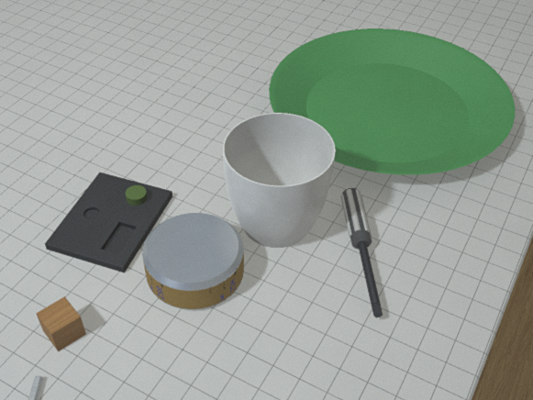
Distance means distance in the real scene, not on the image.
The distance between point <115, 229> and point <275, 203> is 6 inches.
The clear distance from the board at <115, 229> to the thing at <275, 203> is 3 inches.
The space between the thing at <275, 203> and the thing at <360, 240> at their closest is 1 inch.
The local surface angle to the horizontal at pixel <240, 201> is 85 degrees.
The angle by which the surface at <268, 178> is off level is 74 degrees.
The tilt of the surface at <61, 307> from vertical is 90 degrees.
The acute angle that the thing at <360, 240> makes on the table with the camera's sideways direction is 86 degrees.
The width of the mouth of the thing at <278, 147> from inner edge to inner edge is 4 inches.
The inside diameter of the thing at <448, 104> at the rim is 10 inches.
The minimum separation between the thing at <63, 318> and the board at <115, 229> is 2 inches.
